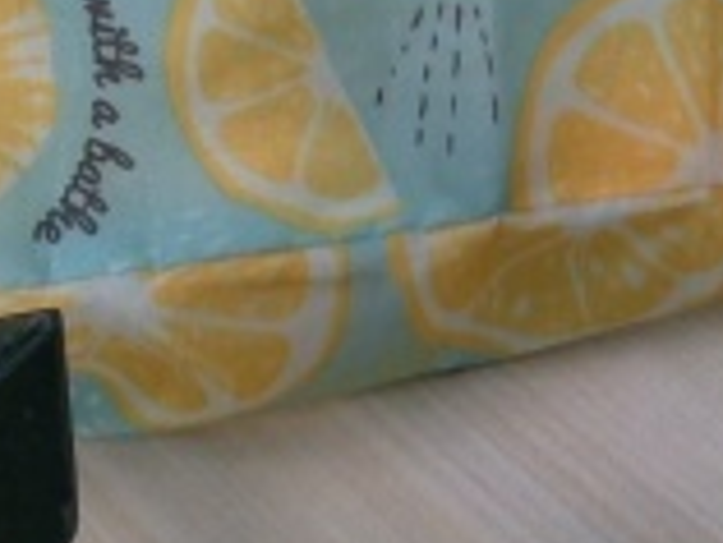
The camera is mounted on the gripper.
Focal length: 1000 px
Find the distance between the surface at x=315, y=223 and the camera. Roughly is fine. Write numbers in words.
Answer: Eleven centimetres
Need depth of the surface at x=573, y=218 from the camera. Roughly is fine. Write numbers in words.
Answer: Twelve centimetres
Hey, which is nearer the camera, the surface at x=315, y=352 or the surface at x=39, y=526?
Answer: The surface at x=39, y=526
